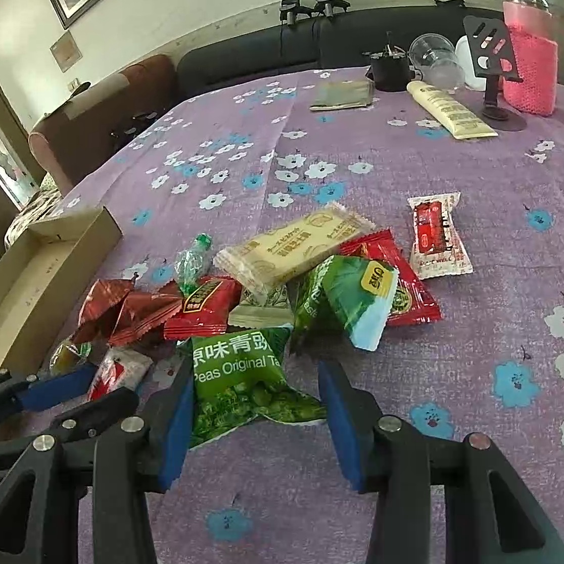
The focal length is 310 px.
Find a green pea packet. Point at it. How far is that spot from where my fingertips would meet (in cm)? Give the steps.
Where the fingertips would meet: at (264, 369), depth ≈ 12.9 cm
Green pea packet: at (238, 375), depth ≈ 10.7 cm
Ahead = object depth − fingertip depth = 10.7 − 12.9 = -2.2 cm
Right of the fingertips ≈ -0.9 cm
Down from the fingertips ≈ -0.4 cm
Straight-line distance = √(ahead² + right² + down²) = √((-2.2)² + (-0.9)² + (-0.4)²) = 2.4 cm
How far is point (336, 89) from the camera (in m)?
0.382
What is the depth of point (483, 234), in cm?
15.9
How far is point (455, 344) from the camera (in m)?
0.127
